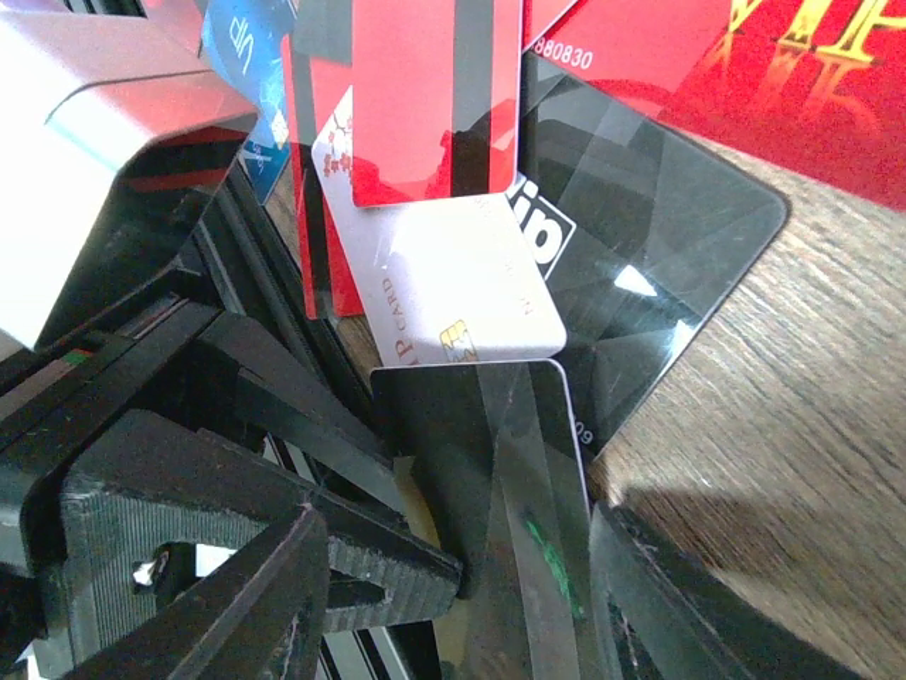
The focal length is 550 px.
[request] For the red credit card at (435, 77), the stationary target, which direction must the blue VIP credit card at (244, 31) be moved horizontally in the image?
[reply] Right.
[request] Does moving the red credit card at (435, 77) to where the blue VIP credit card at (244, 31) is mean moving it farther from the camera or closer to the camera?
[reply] Farther.
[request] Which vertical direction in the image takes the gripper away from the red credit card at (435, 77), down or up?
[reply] Down.
